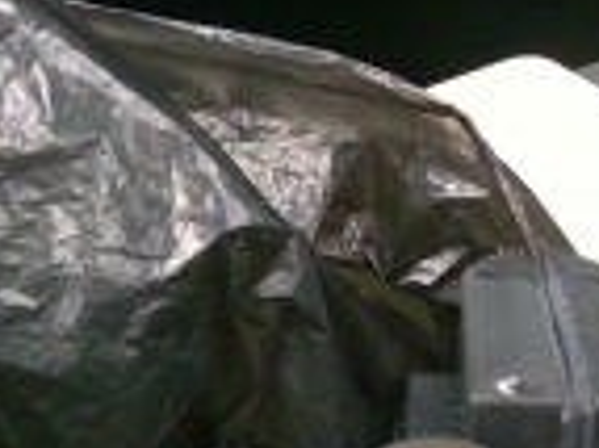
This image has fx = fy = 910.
Say the depth of the spot at (x=584, y=395). Answer in inches. Digits only. 3.0
In terms of distance from the camera, by what margin does the spot at (x=425, y=349) exceed the spot at (x=563, y=349), in inches? Digits only. 2.3
From the camera, how far is the spot at (x=307, y=211), in inches? Digits only. 5.8
Depth comparison between the spot at (x=370, y=10) and the spot at (x=18, y=341): which is farther? spot at (x=370, y=10)
Let me know whether the spot at (x=39, y=324) is farther from the camera than 9 inches. No
How much distance lies between the spot at (x=307, y=211) and the spot at (x=18, y=341), point to point, in inches? Digits only. 2.2
Between the spot at (x=425, y=349) and the spot at (x=39, y=324), what's the distance, in inches? Digits only. 2.4
